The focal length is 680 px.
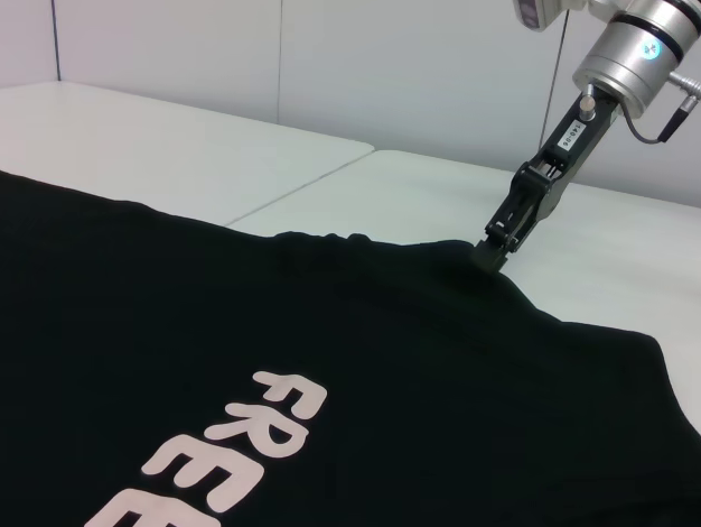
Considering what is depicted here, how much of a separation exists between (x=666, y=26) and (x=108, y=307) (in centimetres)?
41.2

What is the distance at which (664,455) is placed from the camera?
35.6 centimetres

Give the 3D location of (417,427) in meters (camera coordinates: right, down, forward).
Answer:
(0.035, 0.087, 0.361)

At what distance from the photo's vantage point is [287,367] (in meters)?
0.402

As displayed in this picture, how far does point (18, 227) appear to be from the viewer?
1.788ft

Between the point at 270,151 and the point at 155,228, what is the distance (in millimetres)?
278

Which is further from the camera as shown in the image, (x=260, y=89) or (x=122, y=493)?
(x=260, y=89)

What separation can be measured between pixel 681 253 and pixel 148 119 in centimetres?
64.6

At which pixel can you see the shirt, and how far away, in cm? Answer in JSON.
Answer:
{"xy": [214, 333], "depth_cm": 42.9}

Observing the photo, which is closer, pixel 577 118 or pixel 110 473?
pixel 110 473

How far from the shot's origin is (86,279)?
0.479 metres

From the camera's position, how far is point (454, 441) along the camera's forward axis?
0.354m

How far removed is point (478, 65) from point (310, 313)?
1.609 ft

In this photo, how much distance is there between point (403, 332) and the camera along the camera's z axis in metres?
0.450

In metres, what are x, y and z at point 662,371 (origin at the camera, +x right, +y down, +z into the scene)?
(0.194, 0.067, 0.431)

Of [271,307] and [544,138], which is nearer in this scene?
[271,307]

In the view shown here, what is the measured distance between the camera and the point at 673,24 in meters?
0.460

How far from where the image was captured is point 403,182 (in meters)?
0.766
